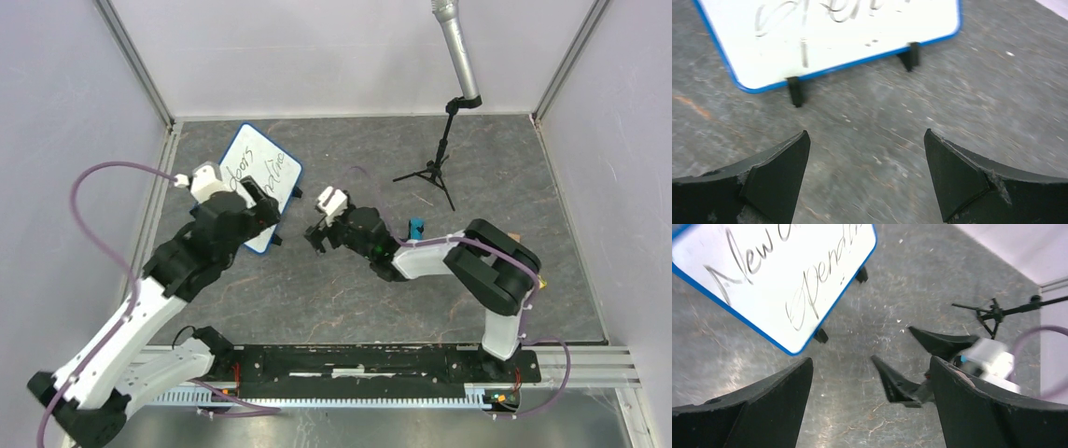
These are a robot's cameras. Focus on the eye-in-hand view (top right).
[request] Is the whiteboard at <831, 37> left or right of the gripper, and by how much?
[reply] Maybe 4.3 cm to the left.
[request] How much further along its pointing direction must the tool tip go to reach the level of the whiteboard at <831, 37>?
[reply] It's 13.4 cm.
